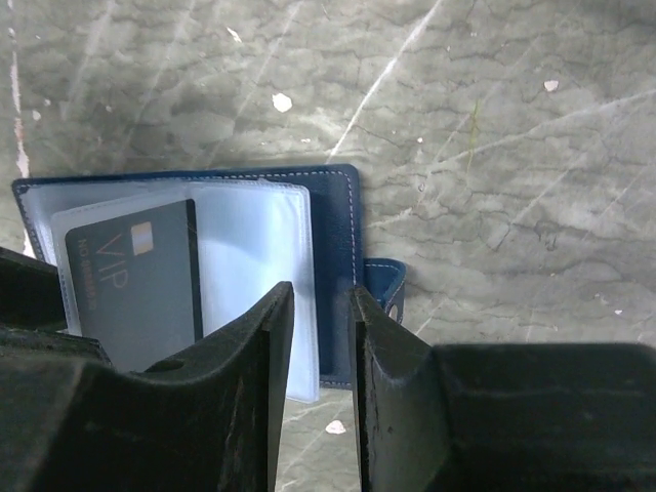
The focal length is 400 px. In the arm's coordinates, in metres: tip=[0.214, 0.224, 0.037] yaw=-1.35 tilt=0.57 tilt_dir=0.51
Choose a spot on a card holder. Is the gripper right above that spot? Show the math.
Card holder: pixel (342, 269)
Going straight down, the gripper lands at: (338, 266)
Offset right in the picture ≈ 0.003 m
Offset up in the picture ≈ -0.002 m
Picture right, in the arm's axes = (cos(yaw), sin(yaw)) = (cos(-1.35), sin(-1.35)) = (0.219, -0.976)
Picture up, in the arm's axes = (-sin(yaw), cos(yaw)) = (0.976, 0.219)
Move = offset right × picture right + offset up × picture up = 0.003 × (0.219, -0.976) + (-0.002) × (0.976, 0.219) = (-0.001, -0.003) m
Goal = tip + move = (0.214, 0.224) + (-0.001, -0.003) = (0.213, 0.221) m
Length of the move = √((-0.001)² + (-0.003)²) = 0.003 m
Lined up (within 0.02 m)? 0.003 < 0.02, so yes
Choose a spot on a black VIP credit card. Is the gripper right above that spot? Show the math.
Black VIP credit card: pixel (133, 261)
Going straight down, the gripper lands at: (338, 266)
Offset right in the picture ≈ -0.071 m
Offset up in the picture ≈ 0.009 m
Picture right, in the arm's axes = (cos(yaw), sin(yaw)) = (cos(-1.35), sin(-1.35)) = (0.219, -0.976)
Picture up, in the arm's axes = (-sin(yaw), cos(yaw)) = (0.976, 0.219)
Move = offset right × picture right + offset up × picture up = -0.071 × (0.219, -0.976) + 0.009 × (0.976, 0.219) = (-0.007, 0.071) m
Goal = tip + move = (0.214, 0.224) + (-0.007, 0.071) = (0.207, 0.295) m
Length of the move = √((-0.007)² + 0.071²) = 0.071 m
Lined up (within 0.02 m)? 0.071 ≥ 0.02, so no
